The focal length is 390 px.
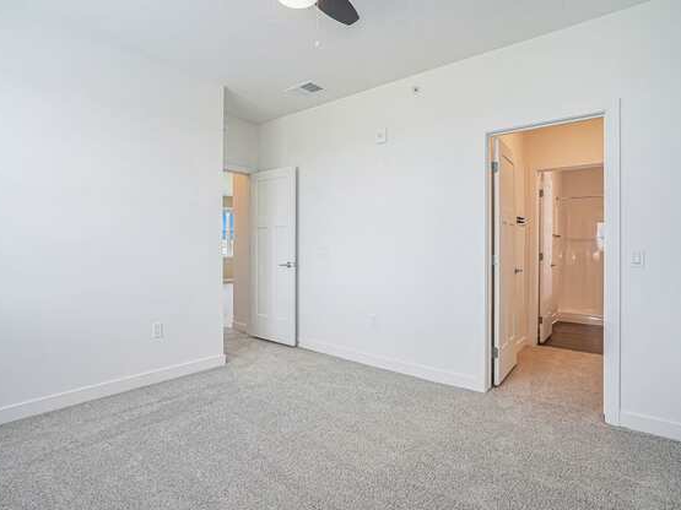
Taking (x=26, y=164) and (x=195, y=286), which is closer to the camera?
(x=26, y=164)

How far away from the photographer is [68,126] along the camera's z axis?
2.78 meters

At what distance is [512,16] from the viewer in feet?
8.81

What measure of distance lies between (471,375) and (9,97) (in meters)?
3.97

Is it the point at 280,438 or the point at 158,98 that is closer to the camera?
the point at 280,438

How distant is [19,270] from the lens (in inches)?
101

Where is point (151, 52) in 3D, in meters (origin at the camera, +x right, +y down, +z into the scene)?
(-1.55, -1.67, 3.13)

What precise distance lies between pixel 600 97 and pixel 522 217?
6.06ft

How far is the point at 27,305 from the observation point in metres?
2.60

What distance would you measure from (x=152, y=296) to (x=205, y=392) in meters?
0.95

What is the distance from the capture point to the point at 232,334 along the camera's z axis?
516cm

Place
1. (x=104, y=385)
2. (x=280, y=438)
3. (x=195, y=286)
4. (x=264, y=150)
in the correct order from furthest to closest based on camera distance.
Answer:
(x=264, y=150)
(x=195, y=286)
(x=104, y=385)
(x=280, y=438)

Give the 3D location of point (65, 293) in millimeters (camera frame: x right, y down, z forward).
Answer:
(-2022, 284, 2771)

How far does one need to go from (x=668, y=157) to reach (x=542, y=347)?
9.03 ft

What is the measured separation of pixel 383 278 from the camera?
3852mm

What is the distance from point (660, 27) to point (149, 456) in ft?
13.2

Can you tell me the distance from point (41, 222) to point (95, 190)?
17.3 inches

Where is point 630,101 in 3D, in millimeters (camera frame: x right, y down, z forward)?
(1878, -1001, 2615)

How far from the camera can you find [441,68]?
3.43m

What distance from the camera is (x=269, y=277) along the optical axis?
189 inches

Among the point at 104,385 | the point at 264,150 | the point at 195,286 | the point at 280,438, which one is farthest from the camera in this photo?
the point at 264,150

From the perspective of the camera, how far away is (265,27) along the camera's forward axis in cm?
278
